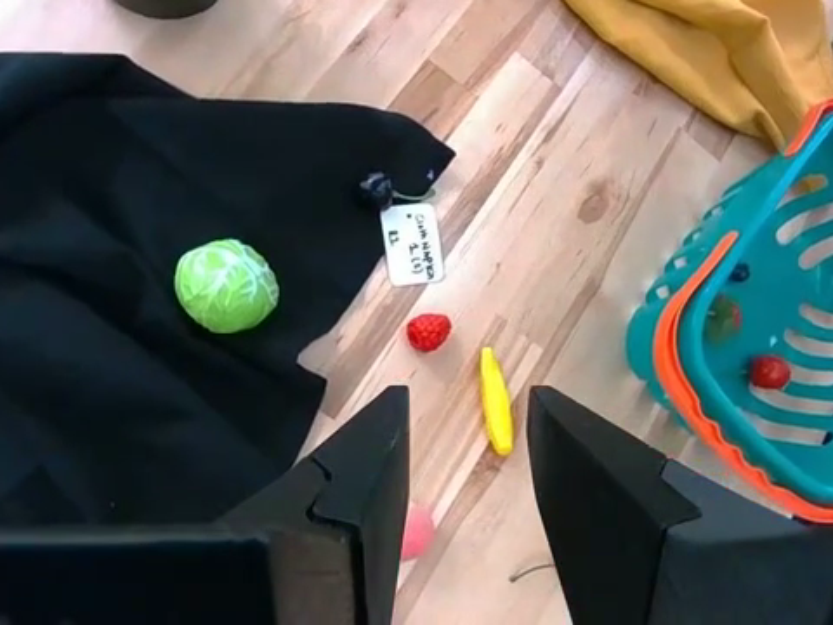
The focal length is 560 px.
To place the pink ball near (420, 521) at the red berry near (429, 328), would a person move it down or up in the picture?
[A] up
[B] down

A

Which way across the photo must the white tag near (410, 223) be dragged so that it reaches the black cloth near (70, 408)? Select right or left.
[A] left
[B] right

A

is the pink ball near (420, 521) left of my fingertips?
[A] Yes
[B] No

A

